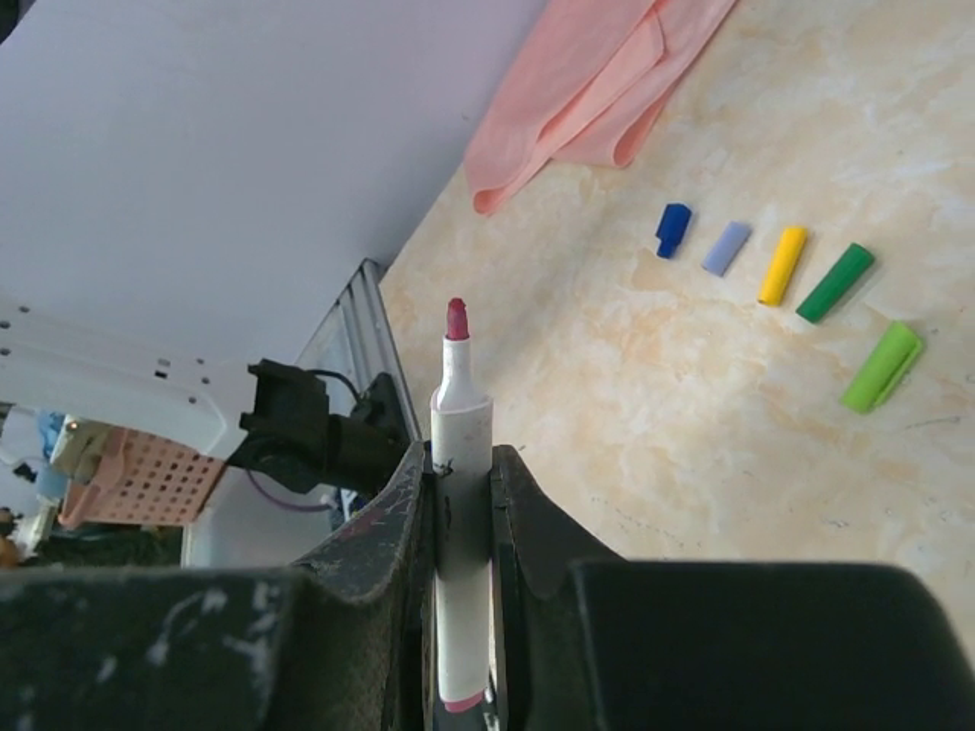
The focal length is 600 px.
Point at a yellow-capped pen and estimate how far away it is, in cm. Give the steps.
Location: (794, 236)
Edges: (766, 305), (797, 227)
Size in pixels = sqrt((797 - 766)^2 + (305 - 227)^2) = 84 px
Actual size: about 4.3 cm
Depth = focal length * actual size / size in pixels = 600 * 4.3 / 84 = 30.7 cm
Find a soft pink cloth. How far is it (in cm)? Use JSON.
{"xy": [584, 92], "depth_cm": 50.2}
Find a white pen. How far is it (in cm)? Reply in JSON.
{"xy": [462, 410], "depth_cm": 11.9}
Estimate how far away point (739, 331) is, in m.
0.325
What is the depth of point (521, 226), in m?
0.520
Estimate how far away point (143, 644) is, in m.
0.031
